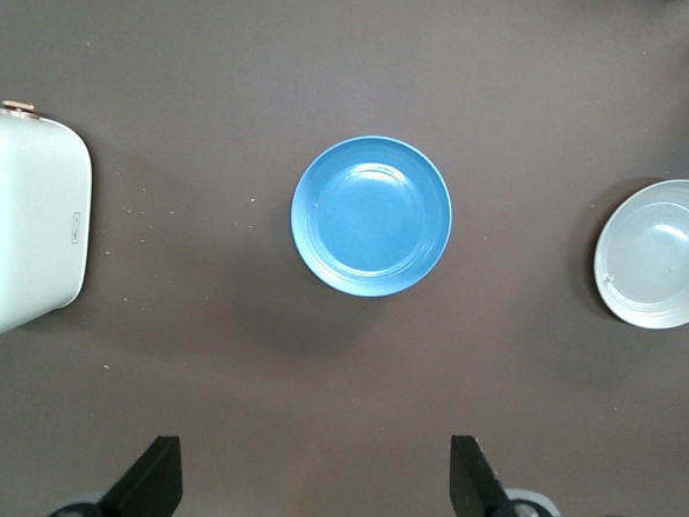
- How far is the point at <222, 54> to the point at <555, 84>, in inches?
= 16.1
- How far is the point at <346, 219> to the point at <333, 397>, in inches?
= 9.9
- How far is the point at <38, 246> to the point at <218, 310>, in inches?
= 8.6
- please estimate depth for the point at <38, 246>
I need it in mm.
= 470
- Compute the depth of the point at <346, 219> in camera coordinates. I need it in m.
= 0.583
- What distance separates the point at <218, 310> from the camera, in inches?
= 23.9
